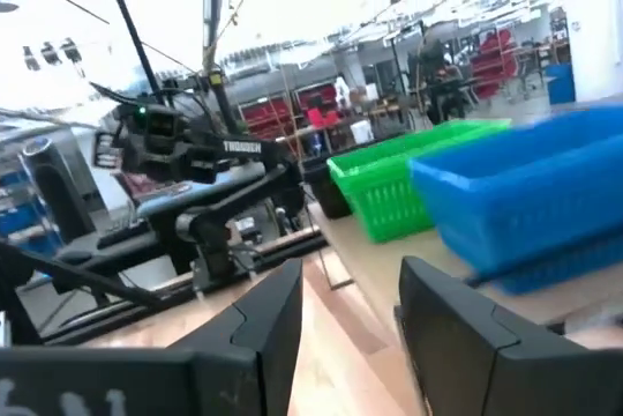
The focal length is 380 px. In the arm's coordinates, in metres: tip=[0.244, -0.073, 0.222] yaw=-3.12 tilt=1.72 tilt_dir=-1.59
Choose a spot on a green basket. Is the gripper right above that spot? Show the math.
Green basket: at (370, 171)
Going straight down, the gripper lands: below the image
Gap right in the image: about 0.039 m
Gap up in the image: about 0.223 m
Image right, in the arm's axes = (cos(yaw), sin(yaw)) = (cos(-3.12), sin(-3.12)) = (-1.000, -0.022)
Image up, in the arm's axes = (-sin(yaw), cos(yaw)) = (0.022, -1.000)
Move = gap right * image right + gap up * image up = 0.039 * (-1.000, -0.022) + 0.223 * (0.022, -1.000) = (-0.034, -0.224) m
Goal = tip + move = (0.244, -0.073) + (-0.034, -0.224) = (0.210, -0.297) m
Distance to move = sqrt((-0.034)^2 + (-0.224)^2) = 0.227 m
Lined up (within 0.02 m)? 0.227 >= 0.02, so no
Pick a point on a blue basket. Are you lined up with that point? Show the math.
Blue basket: at (524, 191)
Going straight down, the gripper lands: below the image
Gap right in the image: about 0.109 m
Gap up in the image: about 0.113 m
Image right, in the arm's axes = (cos(yaw), sin(yaw)) = (cos(-3.12), sin(-3.12)) = (-1.000, -0.022)
Image up, in the arm's axes = (-sin(yaw), cos(yaw)) = (0.022, -1.000)
Move = gap right * image right + gap up * image up = 0.109 * (-1.000, -0.022) + 0.113 * (0.022, -1.000) = (-0.107, -0.115) m
Goal = tip + move = (0.244, -0.073) + (-0.107, -0.115) = (0.137, -0.188) m
Distance to move = sqrt((-0.107)^2 + (-0.115)^2) = 0.157 m
Lined up (within 0.02 m)? 0.157 >= 0.02, so no
